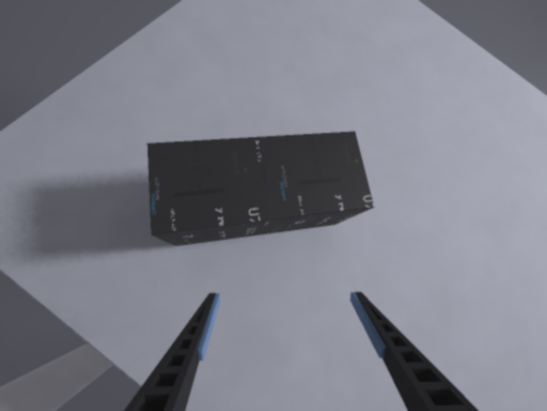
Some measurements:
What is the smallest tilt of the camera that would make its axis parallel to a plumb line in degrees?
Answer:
17 deg
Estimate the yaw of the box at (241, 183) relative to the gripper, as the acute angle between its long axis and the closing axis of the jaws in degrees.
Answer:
9 deg
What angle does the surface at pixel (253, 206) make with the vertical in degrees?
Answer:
90 deg
